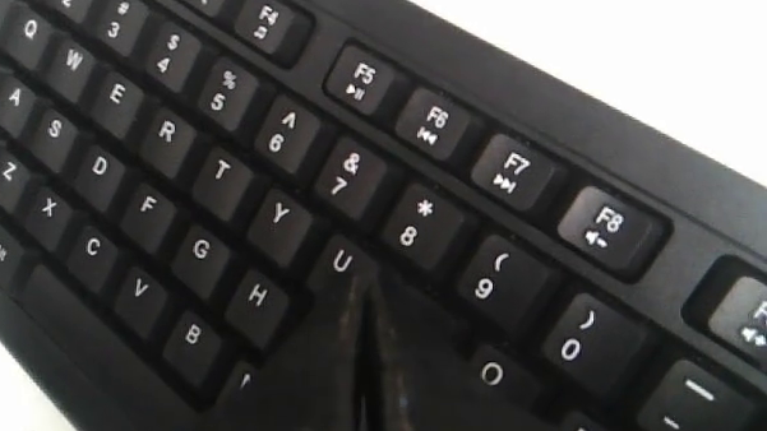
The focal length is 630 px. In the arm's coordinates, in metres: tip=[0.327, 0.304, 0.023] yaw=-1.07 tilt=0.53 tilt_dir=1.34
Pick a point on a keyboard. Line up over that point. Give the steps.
Keyboard: at (207, 125)
Where the gripper would land: (392, 334)
Error right in the picture ≈ -0.052 m
Error up in the picture ≈ 0.044 m
Picture right, in the arm's axes = (cos(yaw), sin(yaw)) = (cos(-1.07), sin(-1.07)) = (0.480, -0.877)
Picture up, in the arm's axes = (-sin(yaw), cos(yaw)) = (0.877, 0.480)
Move = error right × picture right + error up × picture up = -0.052 × (0.480, -0.877) + 0.044 × (0.877, 0.480) = (0.014, 0.067) m
Goal = tip + move = (0.327, 0.304) + (0.014, 0.067) = (0.341, 0.371) m
Length of the move = √(0.014² + 0.067²) = 0.068 m
Lined up before the move (within 0.02 m)? 0.068 ≥ 0.02, so no
